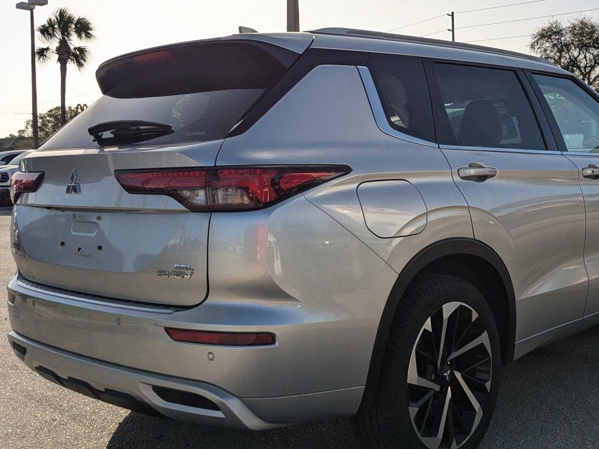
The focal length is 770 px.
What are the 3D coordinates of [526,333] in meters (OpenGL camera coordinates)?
(1.08, -0.52, -3.63)

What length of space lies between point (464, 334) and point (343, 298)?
30.6 inches

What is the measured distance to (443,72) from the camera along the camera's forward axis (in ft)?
11.7

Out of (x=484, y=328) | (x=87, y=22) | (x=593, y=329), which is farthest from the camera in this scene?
(x=87, y=22)

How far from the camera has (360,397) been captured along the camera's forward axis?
2.86 metres

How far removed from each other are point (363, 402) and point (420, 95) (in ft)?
4.41

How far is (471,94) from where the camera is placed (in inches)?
143

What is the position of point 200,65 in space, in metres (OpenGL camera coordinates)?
(-0.40, 0.65, -3.14)

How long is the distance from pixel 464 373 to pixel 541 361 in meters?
1.67

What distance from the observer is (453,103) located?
11.5 feet

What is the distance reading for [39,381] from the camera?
4.69m

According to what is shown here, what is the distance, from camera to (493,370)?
3348 millimetres

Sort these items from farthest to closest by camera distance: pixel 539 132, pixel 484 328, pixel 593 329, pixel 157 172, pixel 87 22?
1. pixel 87 22
2. pixel 593 329
3. pixel 539 132
4. pixel 484 328
5. pixel 157 172

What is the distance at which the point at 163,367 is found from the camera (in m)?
2.72

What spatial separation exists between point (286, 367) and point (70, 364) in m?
0.92

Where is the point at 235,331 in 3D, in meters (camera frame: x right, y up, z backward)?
(-0.21, -0.35, -2.59)

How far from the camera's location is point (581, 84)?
4.43 metres

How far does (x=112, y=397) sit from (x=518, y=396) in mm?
2213

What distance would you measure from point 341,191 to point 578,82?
2.32m

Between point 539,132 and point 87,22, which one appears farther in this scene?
point 87,22

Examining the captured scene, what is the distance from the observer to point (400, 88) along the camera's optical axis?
129 inches

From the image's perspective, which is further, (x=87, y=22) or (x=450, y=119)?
(x=87, y=22)
